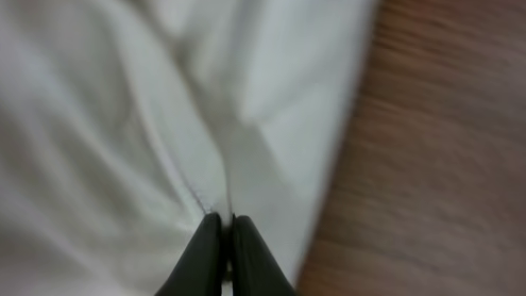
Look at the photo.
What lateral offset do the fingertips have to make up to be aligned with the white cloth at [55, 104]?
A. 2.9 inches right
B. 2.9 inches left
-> B.
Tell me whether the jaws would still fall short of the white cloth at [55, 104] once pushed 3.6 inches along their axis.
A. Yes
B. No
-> B.
